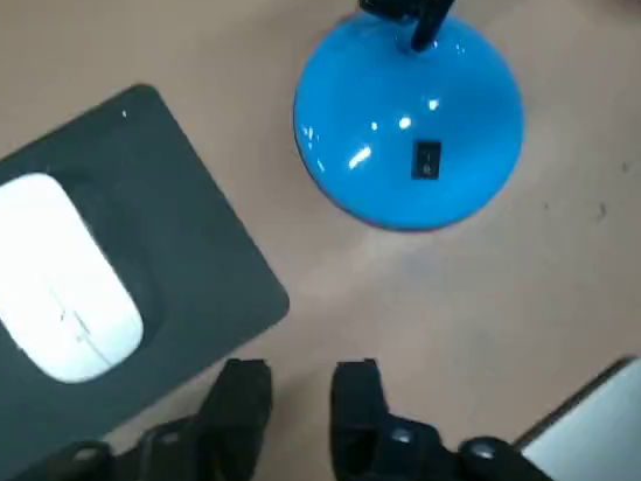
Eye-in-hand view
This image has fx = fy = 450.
Q: how far the surface at x=83, y=295 from the switch near x=425, y=160
In centimeters, please. Just the number.
A: 18.9
Q: So how far away from us is the switch near x=425, y=160 in this picture? In centimeters, please. Just the number.
A: 23.8
Q: I'd like the distance from the camera to the surface at x=28, y=141. In centimeters, please. Just the number.
A: 26.2
Q: What is the depth value of the surface at x=461, y=419? In centimeters, please. Just the number.
A: 25.4
Q: Please compute the straight-line distance between the surface at x=164, y=76 and the surface at x=28, y=141. In centimeters, please. Just the number.
A: 8.6
Q: Between the surface at x=461, y=419 and the surface at x=606, y=368, what's the distance? In centimeters, please. Just the number.
A: 9.4
Q: Between the surface at x=332, y=256 and the surface at x=481, y=122, how far is it? In centimeters, please. Just the number.
A: 12.1
